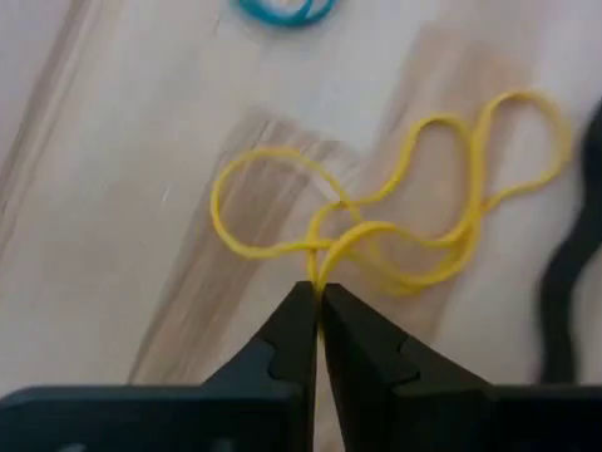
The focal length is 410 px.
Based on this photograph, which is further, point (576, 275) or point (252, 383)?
point (576, 275)

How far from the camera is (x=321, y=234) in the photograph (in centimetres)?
12.7

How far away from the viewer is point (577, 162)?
0.141m

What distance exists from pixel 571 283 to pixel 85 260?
0.513 ft

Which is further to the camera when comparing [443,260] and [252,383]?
[443,260]

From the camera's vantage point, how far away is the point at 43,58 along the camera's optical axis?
0.115 metres

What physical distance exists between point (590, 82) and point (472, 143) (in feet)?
0.158

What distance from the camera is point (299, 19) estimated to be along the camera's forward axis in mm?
126

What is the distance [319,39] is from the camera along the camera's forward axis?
0.418 ft

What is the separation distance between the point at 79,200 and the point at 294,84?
0.241ft

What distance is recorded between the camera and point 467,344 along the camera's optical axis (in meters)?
0.135

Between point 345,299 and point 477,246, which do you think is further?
point 477,246

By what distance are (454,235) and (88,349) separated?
119mm

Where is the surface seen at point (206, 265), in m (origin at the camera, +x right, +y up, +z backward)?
(-0.029, -0.012, -0.123)

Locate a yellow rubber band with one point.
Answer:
(405, 215)

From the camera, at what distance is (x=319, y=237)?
127 mm

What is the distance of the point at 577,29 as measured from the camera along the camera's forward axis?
0.141 metres

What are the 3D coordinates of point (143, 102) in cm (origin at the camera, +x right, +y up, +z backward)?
(-4.7, 3.7, -12.0)
